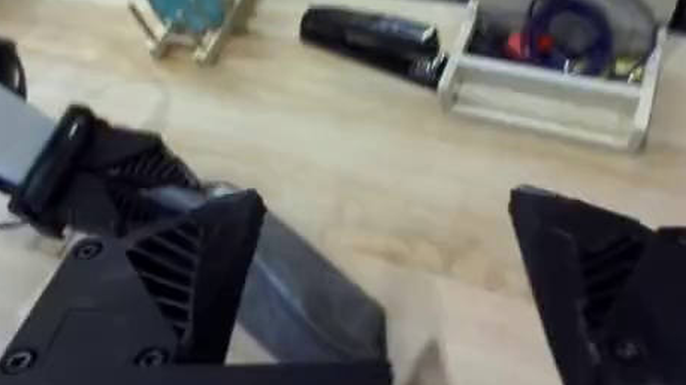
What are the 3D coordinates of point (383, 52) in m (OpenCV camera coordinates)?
(0.043, -0.148, 0.571)

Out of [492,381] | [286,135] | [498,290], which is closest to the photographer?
[492,381]

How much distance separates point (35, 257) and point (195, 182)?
217 mm

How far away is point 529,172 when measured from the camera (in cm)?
48.7

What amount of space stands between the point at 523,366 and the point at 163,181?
31.8 cm

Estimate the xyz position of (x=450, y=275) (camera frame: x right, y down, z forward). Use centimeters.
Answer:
(9.1, 7.0, 45.9)

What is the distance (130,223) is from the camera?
44.6 centimetres

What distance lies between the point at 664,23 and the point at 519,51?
12.6 cm

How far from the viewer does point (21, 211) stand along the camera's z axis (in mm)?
433

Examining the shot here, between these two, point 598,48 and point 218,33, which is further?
point 218,33

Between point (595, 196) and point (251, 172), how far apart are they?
324 millimetres

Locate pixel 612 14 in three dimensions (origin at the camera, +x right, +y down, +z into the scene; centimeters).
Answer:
(24.2, -16.1, 46.8)

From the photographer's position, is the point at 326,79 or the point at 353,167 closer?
the point at 353,167

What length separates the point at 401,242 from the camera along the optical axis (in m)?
0.483

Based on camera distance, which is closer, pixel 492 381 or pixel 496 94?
pixel 492 381

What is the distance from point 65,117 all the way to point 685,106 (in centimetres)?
54.1

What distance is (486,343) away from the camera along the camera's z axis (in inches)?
16.85

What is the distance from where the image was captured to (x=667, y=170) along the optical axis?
1.503ft

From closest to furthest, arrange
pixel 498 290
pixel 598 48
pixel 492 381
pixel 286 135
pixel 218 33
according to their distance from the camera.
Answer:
pixel 492 381
pixel 498 290
pixel 598 48
pixel 286 135
pixel 218 33

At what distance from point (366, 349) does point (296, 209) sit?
0.166 metres

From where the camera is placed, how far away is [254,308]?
41.5 cm

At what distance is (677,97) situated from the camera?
0.488 meters

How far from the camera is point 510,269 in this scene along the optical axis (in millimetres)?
450
